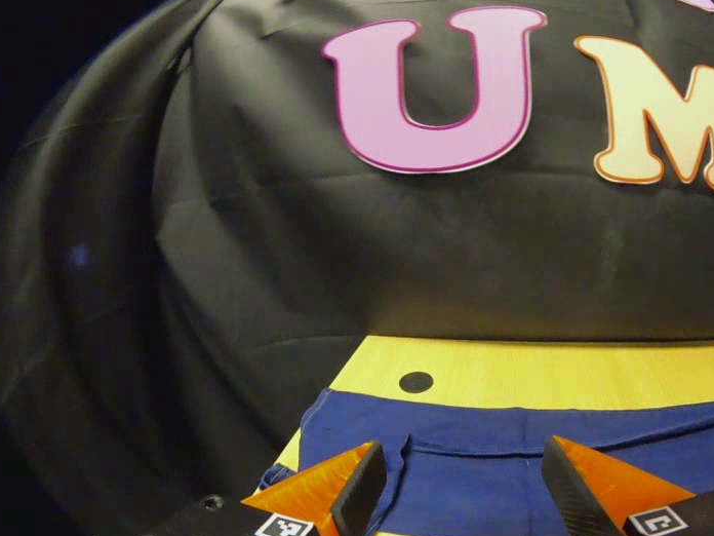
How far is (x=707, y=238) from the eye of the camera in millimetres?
287

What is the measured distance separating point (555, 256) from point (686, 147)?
292mm

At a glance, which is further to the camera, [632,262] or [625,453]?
[632,262]

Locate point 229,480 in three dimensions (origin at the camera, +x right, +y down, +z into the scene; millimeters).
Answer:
(-406, 596, 669)

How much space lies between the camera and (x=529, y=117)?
13.44 inches

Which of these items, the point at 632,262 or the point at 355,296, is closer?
the point at 632,262

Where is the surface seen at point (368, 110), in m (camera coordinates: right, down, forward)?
(-0.002, -0.256, 0.426)

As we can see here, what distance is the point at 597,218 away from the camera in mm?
356

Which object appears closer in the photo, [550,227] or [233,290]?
[550,227]

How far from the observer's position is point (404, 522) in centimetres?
22.9

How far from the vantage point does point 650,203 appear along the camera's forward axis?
0.31 metres

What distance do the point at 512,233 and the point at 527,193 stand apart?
0.07 meters

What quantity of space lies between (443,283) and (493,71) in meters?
0.37

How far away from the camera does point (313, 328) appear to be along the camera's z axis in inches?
26.11

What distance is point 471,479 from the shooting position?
0.866ft

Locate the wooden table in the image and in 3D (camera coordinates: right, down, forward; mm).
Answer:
[574,375], at (322, 182, 388)

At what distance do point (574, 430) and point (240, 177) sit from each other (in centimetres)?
68.3

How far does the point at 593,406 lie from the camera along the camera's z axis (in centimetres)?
31.4
